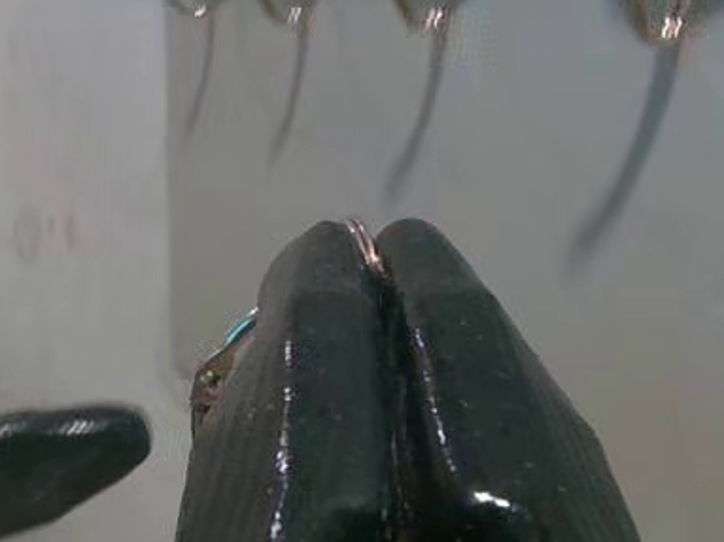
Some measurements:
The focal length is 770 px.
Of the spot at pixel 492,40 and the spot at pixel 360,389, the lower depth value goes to the spot at pixel 360,389.
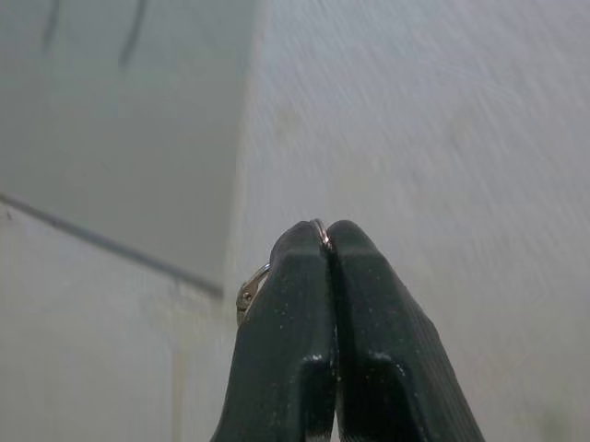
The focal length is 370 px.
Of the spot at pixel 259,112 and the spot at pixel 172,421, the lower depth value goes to the spot at pixel 259,112.
